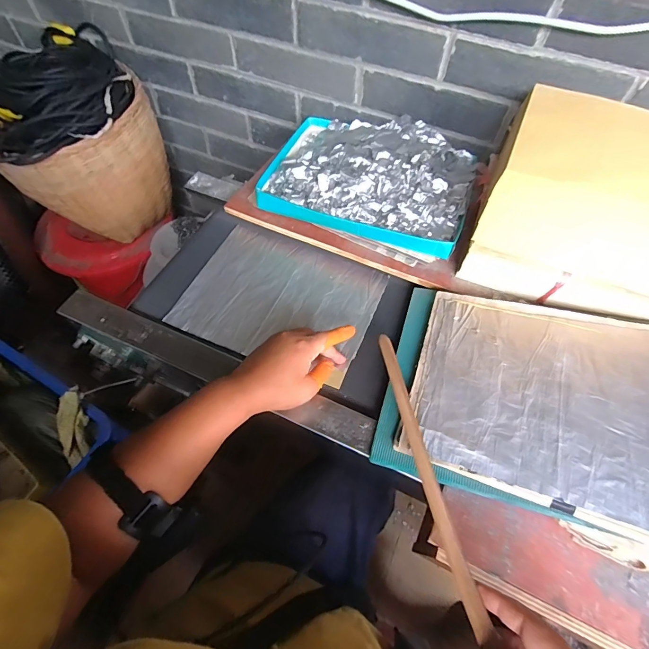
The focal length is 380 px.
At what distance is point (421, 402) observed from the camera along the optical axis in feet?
1.296

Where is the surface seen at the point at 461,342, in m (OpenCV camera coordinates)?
(0.158, 0.020, 0.433)

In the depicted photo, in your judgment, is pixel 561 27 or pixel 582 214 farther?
pixel 561 27

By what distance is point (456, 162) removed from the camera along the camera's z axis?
602 millimetres

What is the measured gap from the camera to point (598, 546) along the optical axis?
1.129 ft

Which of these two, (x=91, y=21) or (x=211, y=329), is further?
(x=91, y=21)

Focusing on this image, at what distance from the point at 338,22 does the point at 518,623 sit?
2.374 ft

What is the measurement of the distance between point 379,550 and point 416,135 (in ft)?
2.896

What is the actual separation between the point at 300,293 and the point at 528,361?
29.6cm

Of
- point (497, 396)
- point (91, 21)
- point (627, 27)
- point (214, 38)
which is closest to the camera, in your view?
point (497, 396)

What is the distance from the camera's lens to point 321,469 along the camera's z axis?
49.7cm

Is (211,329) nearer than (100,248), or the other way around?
(211,329)

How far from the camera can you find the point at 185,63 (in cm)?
73.6

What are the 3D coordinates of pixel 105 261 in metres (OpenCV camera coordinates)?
(-0.551, -0.159, 0.948)

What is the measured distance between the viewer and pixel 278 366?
393 millimetres

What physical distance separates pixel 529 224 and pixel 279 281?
32.5cm

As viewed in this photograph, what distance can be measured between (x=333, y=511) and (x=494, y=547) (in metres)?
0.197

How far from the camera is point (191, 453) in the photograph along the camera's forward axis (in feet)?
1.189

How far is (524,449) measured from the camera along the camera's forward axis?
35.3 centimetres

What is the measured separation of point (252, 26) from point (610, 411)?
2.445 feet

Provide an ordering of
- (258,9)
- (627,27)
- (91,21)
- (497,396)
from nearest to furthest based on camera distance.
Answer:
1. (497,396)
2. (627,27)
3. (258,9)
4. (91,21)

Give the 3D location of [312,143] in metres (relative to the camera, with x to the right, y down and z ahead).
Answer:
(-0.021, -0.315, 0.655)

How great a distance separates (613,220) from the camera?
15.74 inches
